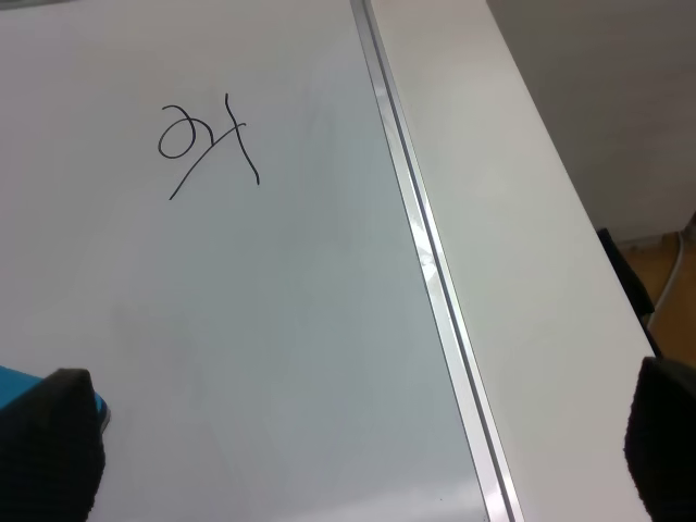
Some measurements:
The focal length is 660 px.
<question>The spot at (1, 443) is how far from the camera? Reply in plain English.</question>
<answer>Its depth is about 90mm.</answer>
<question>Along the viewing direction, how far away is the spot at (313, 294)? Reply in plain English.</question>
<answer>I'd estimate 464mm.</answer>
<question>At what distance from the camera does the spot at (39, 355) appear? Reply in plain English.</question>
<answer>Its depth is about 434mm.</answer>
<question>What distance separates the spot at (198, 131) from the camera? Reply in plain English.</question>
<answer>Close to 564mm.</answer>
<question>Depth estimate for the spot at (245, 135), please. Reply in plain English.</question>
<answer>That's 561mm.</answer>
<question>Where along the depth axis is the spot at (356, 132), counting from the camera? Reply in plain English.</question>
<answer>The depth is 563mm.</answer>
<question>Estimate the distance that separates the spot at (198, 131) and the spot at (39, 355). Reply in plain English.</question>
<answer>227mm or so.</answer>
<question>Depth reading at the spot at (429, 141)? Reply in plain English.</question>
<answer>Close to 557mm.</answer>
